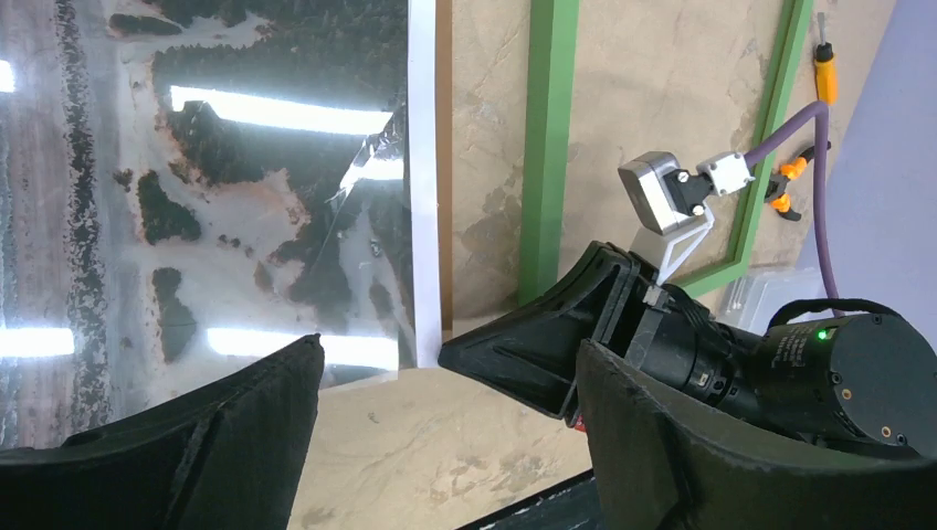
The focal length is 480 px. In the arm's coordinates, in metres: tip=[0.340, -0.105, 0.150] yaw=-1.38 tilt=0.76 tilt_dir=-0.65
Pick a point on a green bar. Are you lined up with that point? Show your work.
Green bar: pixel (555, 140)
Going straight down, the gripper lands at: (314, 243)
Error right in the image ≈ 0.153 m
Error up in the image ≈ 0.046 m
Image right, in the arm's axes = (cos(yaw), sin(yaw)) = (cos(-1.38), sin(-1.38)) = (0.190, -0.982)
Image up, in the arm's axes = (-sin(yaw), cos(yaw)) = (0.982, 0.190)
Move = error right × image right + error up × image up = 0.153 × (0.190, -0.982) + 0.046 × (0.982, 0.190) = (0.074, -0.142) m
Goal = tip + move = (0.340, -0.105) + (0.074, -0.142) = (0.414, -0.247) m
Distance to move = √(0.074² + (-0.142)²) = 0.160 m
Lined up (within 0.02 m)? 0.160 ≥ 0.02, so no
